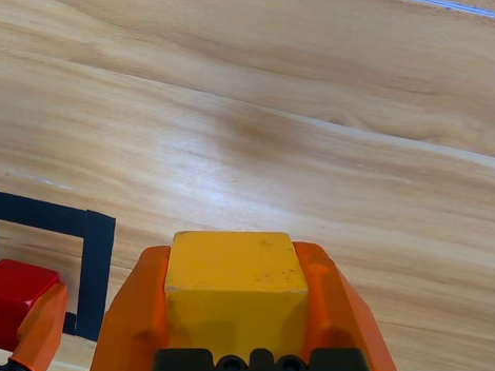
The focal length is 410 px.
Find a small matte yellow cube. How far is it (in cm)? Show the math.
Pixel: (237, 290)
Edge pixels: (165, 296), (307, 296)
Size in the image = 307 - 165 = 142 px
Physical size: about 3.9 cm
Distance from the camera = focal length * physical size / size in the image = 410 * 3.9 / 142 = 11.3 cm
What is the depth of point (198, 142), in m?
0.241
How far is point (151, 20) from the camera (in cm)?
21.8
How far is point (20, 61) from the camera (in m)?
0.233
